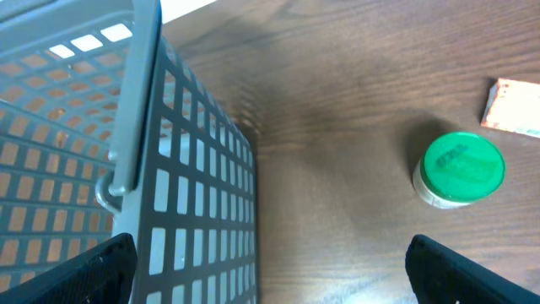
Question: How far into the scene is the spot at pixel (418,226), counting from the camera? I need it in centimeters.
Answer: Approx. 32.5cm.

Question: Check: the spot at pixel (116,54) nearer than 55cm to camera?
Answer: Yes.

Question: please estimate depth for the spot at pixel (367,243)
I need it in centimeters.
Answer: Approx. 33.7cm.

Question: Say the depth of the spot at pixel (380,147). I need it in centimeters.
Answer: Approx. 36.3cm.

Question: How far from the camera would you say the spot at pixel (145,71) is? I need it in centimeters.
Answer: Approx. 14.3cm.

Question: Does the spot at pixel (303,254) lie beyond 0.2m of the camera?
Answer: Yes.

